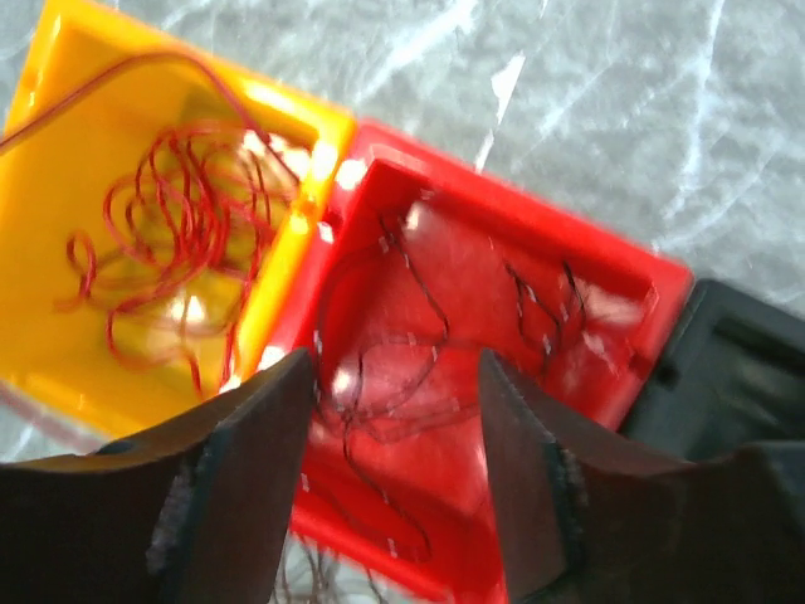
How much left-right adjustment before the fingers are lined up with the red tray near (450, 254)? Use centimeters.
2 centimetres right, approximately.
Do we move right or left to line up with the yellow bin near (57, 175)?
Left, no doubt.
how far ahead along the gripper direction is the yellow bin near (57, 175)
Use centimeters.
8 centimetres or so.
If I'm looking through this camera, how far away is the red tray near (450, 254)? Use centimeters.
About 24 centimetres from the camera.
